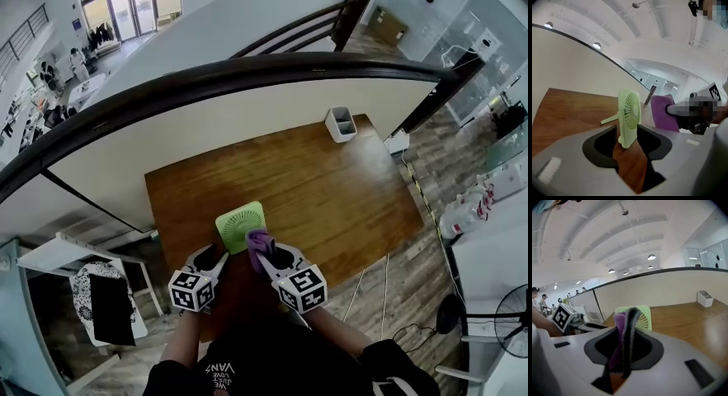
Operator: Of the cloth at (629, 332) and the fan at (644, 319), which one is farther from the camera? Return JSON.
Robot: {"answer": "fan"}
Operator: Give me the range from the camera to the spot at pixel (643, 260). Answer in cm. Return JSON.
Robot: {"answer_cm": 505.9}
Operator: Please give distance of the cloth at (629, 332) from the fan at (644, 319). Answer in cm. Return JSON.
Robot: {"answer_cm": 11.1}
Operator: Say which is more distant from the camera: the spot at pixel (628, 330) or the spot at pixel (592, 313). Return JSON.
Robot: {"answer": "spot at pixel (592, 313)"}
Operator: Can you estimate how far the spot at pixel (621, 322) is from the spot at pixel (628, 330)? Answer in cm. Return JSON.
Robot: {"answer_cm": 1.7}
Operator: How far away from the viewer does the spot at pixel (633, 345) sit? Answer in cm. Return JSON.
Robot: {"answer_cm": 7.9}
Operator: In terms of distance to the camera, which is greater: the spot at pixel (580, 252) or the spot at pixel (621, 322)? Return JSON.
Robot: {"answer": "spot at pixel (580, 252)"}
